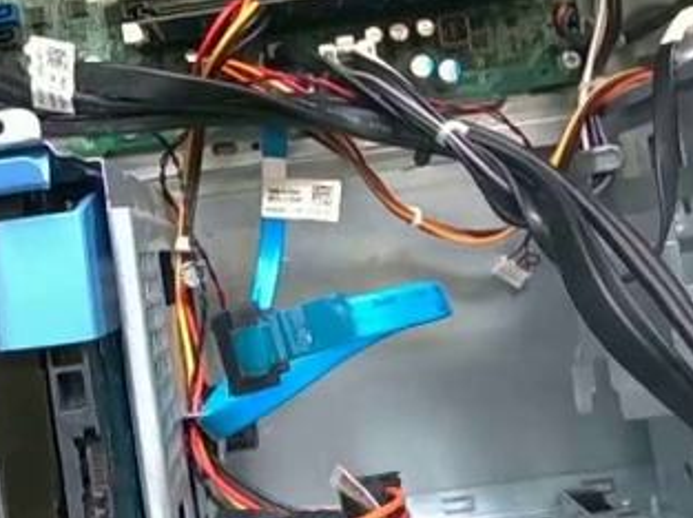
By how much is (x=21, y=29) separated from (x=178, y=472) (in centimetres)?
18.4

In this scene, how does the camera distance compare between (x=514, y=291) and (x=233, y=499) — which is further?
(x=514, y=291)

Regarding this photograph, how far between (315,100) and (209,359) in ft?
0.271

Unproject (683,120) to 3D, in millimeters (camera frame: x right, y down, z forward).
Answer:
(91, -38, 254)

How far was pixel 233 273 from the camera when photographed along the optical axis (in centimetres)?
32.3

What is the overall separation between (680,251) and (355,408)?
0.426ft

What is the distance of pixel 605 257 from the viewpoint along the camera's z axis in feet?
0.726

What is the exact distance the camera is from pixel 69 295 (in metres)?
0.172

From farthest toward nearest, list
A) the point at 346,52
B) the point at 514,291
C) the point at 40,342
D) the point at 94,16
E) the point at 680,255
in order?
1. the point at 514,291
2. the point at 94,16
3. the point at 346,52
4. the point at 680,255
5. the point at 40,342

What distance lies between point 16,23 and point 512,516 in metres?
0.250

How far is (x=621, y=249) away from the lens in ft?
0.763

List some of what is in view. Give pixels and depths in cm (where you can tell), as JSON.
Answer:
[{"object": "light blue flat cable", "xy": [346, 333]}, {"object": "disk", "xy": [36, 273], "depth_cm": 17.1}]

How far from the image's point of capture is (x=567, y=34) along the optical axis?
12.23 inches

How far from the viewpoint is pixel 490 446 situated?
0.336 meters

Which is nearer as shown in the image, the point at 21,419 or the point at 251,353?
the point at 21,419

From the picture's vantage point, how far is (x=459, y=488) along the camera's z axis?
1.102ft

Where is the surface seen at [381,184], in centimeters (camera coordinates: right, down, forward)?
(1.1, -2.5, 29.8)

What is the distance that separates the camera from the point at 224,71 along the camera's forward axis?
0.268m
